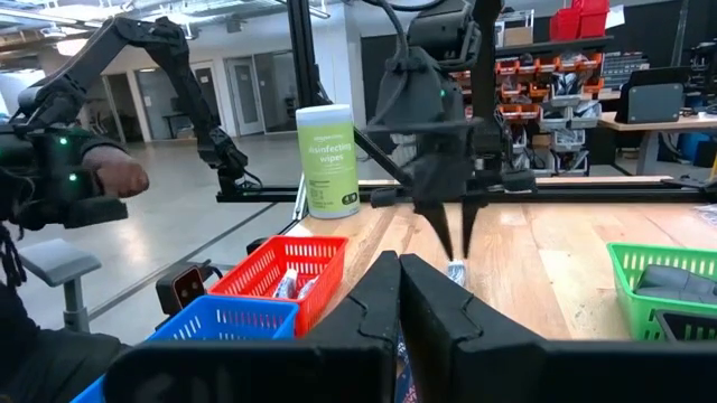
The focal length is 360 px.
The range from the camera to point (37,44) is 4.17 m.
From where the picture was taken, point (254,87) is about 4.83 m away.
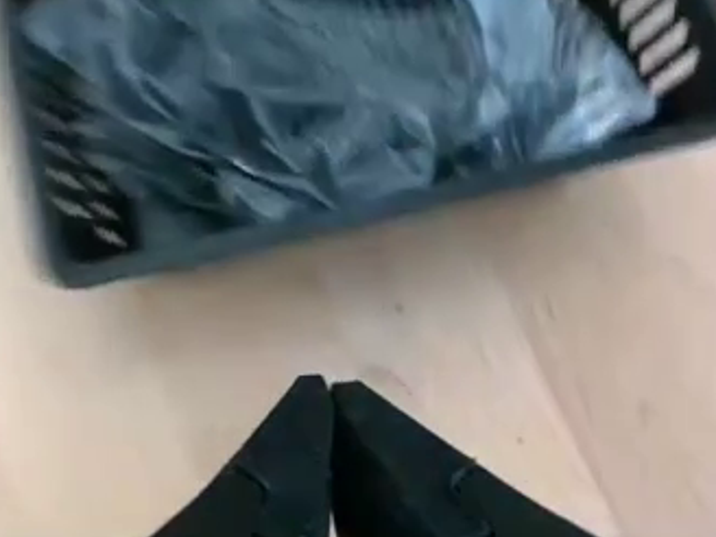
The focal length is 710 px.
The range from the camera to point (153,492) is 0.17 m.
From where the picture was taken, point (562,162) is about 0.16 m away.
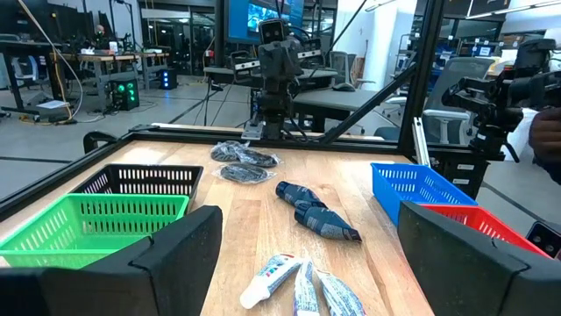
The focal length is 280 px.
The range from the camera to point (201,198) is 0.47 m.
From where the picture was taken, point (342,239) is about 0.38 m away.
